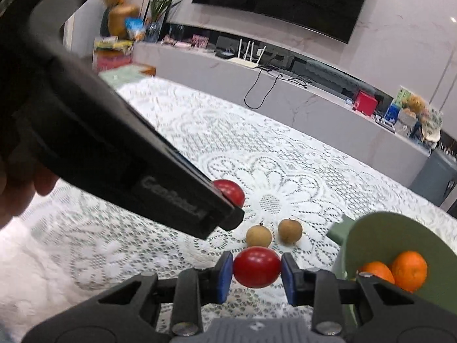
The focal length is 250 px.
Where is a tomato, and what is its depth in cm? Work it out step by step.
Position in the image: (256, 265)
Endpoints: (257, 246), (257, 288)
Apparent span = 288 − 246 = 42 px
Physical span ≈ 2.7 cm
Depth = focal length × physical span / apparent span = 250 × 2.7 / 42 = 16.1 cm
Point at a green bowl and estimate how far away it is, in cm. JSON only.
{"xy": [378, 236], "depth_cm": 23.1}
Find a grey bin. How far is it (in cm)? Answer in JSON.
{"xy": [440, 174], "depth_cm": 110.9}
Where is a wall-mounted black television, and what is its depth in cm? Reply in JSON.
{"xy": [327, 7], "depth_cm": 114.9}
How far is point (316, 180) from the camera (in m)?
0.387
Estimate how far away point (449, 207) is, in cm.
139.4
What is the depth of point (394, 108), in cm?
141.6
